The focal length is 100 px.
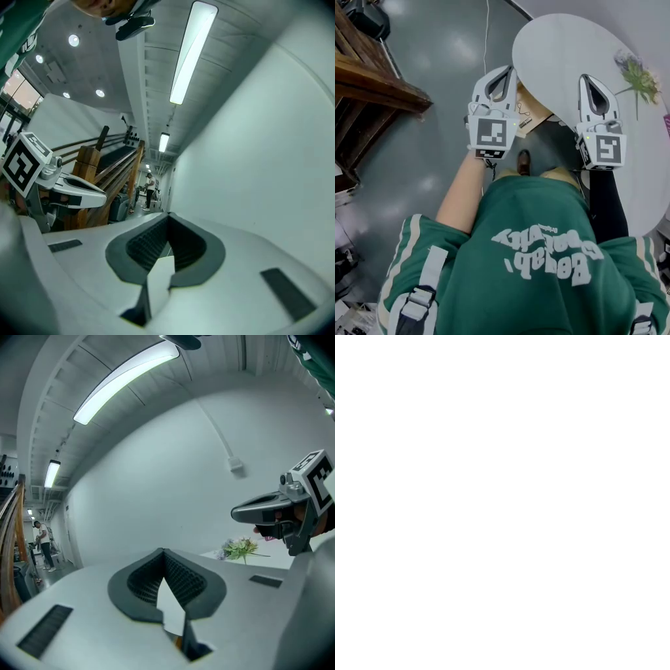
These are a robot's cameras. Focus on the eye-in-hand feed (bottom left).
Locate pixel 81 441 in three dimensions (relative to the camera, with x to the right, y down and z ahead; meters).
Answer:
(-1.425, -1.044, 1.158)

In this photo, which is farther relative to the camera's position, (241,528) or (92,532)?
(92,532)

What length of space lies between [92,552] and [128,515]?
4.159 feet

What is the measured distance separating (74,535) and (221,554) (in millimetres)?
2951

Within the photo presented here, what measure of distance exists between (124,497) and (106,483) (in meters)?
0.435

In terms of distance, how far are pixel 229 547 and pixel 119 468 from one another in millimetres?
1303

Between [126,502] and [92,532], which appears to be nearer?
[126,502]

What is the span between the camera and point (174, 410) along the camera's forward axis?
0.810 m

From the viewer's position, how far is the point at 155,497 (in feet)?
2.897

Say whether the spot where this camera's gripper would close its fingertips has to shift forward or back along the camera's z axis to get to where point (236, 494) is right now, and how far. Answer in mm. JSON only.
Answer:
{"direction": "forward", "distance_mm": 517}

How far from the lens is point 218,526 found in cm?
67.3

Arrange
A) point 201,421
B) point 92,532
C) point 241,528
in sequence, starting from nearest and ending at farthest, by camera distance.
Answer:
point 241,528 < point 201,421 < point 92,532

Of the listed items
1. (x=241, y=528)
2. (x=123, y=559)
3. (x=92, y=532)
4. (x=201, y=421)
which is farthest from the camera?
(x=92, y=532)

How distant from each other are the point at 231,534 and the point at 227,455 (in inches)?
22.98

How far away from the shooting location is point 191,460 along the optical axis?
29.71 inches

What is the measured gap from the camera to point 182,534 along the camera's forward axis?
2.559ft

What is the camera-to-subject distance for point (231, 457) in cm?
59.9

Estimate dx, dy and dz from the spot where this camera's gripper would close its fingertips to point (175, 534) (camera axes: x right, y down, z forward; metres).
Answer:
(0.069, 0.218, 0.690)

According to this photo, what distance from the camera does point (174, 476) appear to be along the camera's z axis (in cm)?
81.4

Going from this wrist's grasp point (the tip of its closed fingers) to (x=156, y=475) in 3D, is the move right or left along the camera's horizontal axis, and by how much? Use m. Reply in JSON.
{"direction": "left", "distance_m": 0.105}

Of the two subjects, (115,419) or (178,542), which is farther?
(115,419)

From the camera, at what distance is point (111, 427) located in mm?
1151

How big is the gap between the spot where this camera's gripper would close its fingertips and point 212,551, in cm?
68.6

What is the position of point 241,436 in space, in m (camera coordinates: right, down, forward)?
(0.590, -0.512, 0.591)

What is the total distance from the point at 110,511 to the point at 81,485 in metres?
1.158

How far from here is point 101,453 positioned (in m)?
1.279

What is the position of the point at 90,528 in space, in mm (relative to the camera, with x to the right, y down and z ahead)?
(-1325, 451, 1383)
